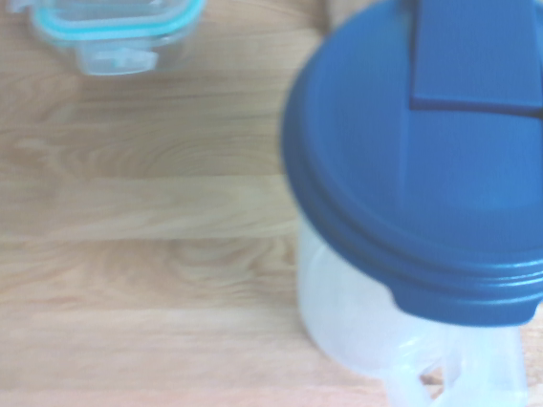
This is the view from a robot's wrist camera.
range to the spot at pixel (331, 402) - 36.3 centimetres.
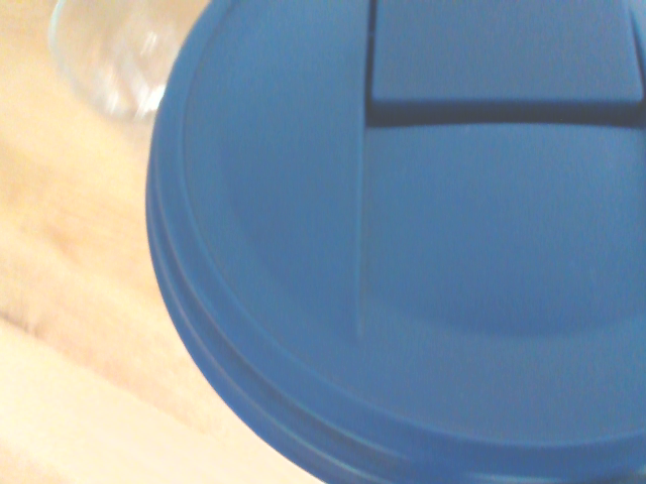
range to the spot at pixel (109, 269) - 38.8 centimetres.
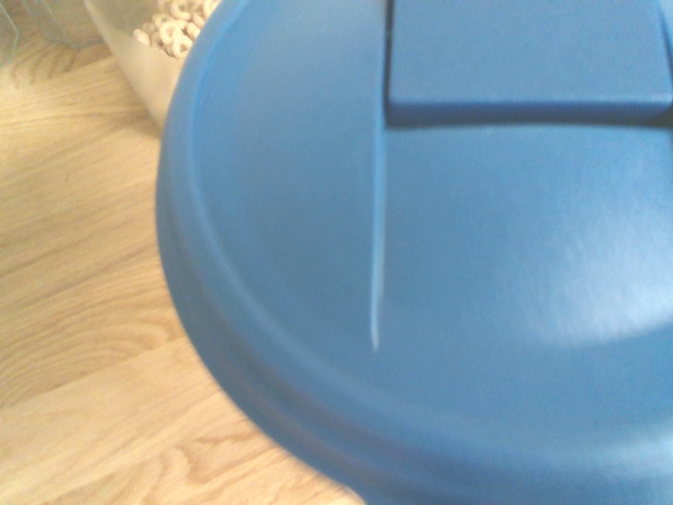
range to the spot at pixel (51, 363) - 32.3 centimetres.
